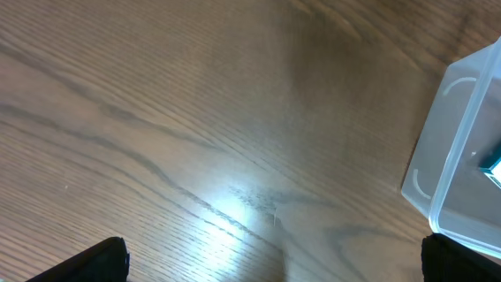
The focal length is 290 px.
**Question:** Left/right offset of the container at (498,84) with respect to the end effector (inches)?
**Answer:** Right: 9.6 in.

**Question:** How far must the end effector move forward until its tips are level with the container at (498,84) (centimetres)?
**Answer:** 25.1 cm.

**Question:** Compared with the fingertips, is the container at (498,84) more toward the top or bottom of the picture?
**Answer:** Top.

